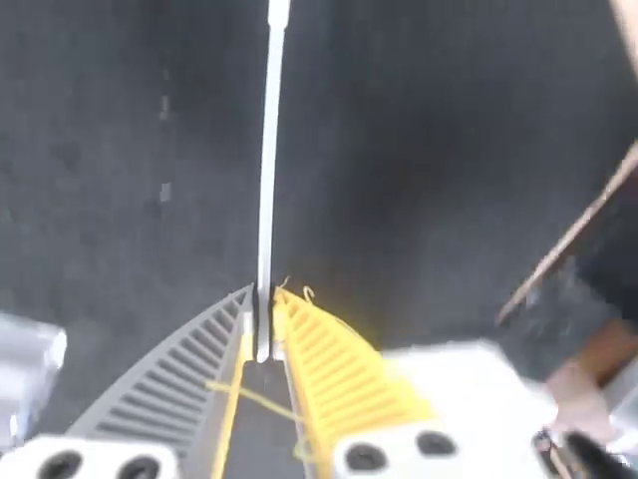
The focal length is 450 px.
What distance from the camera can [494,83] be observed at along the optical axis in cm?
14.1

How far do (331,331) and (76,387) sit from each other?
0.14 m

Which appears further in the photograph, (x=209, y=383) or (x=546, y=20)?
(x=546, y=20)

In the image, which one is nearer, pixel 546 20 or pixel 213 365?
pixel 213 365

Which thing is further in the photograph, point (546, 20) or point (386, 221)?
point (386, 221)

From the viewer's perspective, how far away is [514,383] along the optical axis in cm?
20.3

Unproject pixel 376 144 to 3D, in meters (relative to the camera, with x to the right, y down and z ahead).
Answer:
(0.023, -0.029, 0.150)

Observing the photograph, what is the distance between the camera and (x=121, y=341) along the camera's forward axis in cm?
18.6

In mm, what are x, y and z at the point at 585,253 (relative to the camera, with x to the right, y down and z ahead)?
(105, 8, 171)

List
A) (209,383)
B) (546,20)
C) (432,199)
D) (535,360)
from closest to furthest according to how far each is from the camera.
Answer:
(209,383) → (546,20) → (432,199) → (535,360)

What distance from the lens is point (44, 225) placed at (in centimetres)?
16.0

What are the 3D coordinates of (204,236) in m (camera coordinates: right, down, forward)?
(-0.037, 0.001, 0.164)

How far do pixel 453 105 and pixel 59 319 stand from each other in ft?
0.55

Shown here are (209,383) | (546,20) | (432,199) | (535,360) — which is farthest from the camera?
(535,360)

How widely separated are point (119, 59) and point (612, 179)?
0.17 metres

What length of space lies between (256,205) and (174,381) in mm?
79

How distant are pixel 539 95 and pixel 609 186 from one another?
4.4 centimetres

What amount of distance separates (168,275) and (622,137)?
0.541 feet

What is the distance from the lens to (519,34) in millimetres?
135

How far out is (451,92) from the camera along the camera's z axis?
5.60 inches

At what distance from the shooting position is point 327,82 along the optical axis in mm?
140

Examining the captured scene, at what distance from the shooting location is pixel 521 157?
6.01 inches

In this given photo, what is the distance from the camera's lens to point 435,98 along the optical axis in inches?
5.63
